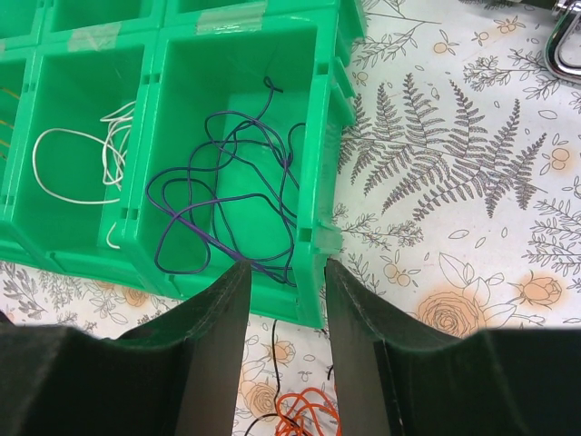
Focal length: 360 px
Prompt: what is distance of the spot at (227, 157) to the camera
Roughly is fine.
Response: 29cm

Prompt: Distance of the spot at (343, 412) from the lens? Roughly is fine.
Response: 10cm

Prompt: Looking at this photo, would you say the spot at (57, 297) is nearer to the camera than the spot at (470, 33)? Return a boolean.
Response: false

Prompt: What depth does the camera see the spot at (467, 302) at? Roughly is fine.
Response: 22cm

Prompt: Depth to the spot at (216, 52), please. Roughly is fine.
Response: 23cm

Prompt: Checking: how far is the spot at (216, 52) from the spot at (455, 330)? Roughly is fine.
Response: 24cm

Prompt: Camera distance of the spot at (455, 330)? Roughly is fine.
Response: 22cm

